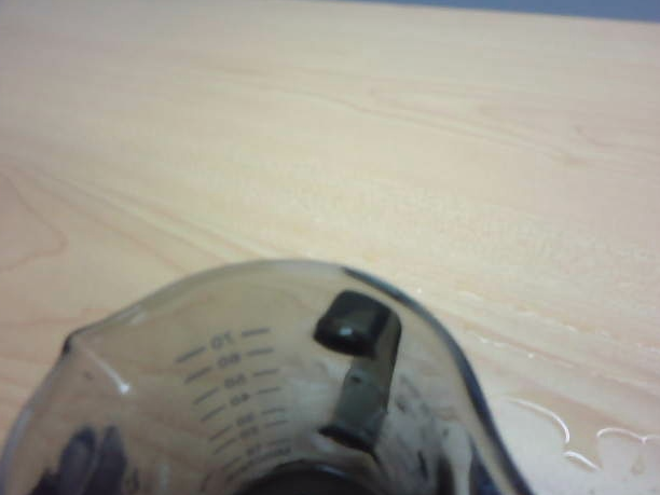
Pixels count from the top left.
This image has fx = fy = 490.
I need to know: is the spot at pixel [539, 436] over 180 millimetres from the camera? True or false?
False
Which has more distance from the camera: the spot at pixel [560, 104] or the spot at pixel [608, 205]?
The spot at pixel [560, 104]
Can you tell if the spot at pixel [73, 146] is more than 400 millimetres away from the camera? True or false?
False
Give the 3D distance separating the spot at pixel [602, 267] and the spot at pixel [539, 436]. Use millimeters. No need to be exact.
72 millimetres
